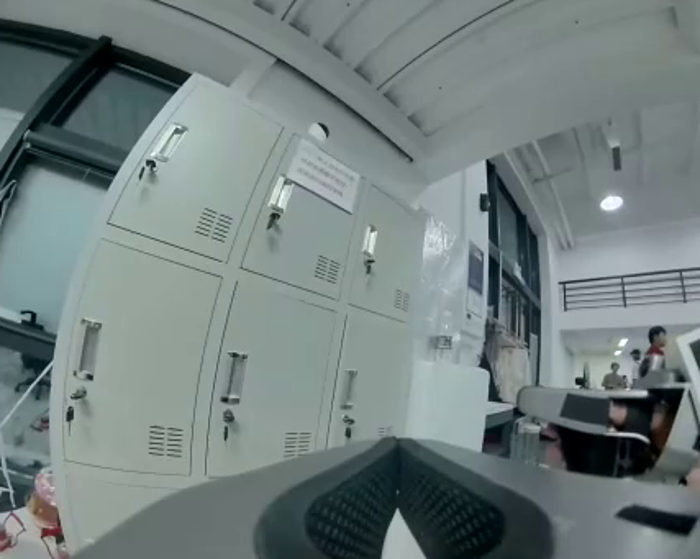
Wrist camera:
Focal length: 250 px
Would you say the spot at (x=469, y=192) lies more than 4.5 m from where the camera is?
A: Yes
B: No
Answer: B
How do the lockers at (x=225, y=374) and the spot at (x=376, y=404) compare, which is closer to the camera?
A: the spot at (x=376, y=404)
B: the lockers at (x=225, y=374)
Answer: B
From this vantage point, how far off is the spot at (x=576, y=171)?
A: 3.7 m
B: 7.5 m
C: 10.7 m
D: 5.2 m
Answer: A
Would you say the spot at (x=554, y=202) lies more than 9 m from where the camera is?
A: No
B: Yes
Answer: A
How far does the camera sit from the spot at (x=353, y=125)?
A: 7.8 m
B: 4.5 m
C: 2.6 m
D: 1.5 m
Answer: D
